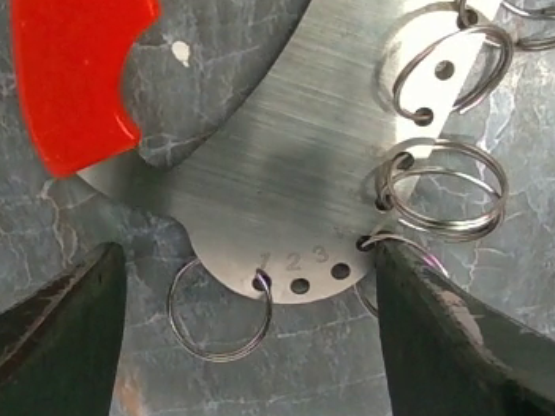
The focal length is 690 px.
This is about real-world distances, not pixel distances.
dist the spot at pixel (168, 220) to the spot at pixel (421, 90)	6 centimeters
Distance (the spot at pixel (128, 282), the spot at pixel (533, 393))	10 centimeters
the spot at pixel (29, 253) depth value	15 centimeters
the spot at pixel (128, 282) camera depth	15 centimeters
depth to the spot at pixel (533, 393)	7 centimeters
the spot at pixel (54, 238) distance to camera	15 centimeters
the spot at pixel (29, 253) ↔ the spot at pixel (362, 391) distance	9 centimeters
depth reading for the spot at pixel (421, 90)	14 centimeters
